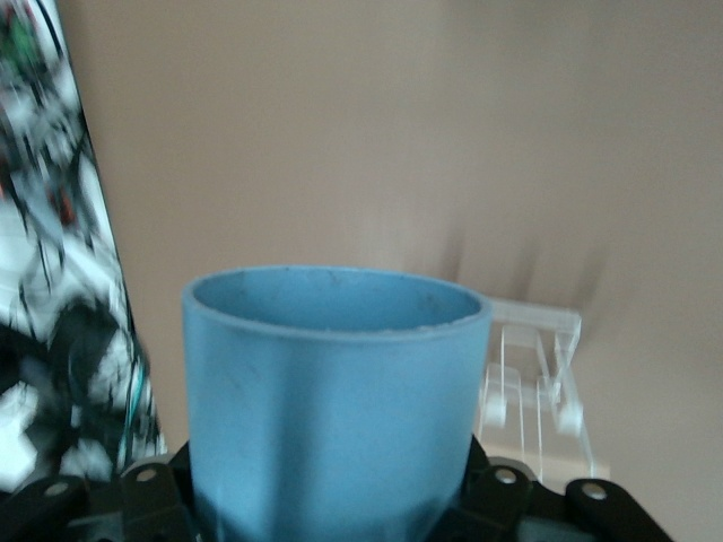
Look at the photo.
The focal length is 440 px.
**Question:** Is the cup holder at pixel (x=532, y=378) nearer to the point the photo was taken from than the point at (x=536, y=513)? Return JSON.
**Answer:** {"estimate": false}

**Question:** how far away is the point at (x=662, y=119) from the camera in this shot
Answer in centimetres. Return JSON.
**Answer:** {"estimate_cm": 41.8}

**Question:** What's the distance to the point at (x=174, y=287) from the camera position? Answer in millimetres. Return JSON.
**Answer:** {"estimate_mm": 639}

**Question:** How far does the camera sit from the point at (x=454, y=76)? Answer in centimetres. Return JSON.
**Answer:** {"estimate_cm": 43.5}

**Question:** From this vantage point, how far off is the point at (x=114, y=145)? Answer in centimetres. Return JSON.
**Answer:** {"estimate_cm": 54.4}

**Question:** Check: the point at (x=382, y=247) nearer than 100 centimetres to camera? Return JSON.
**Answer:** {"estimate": true}

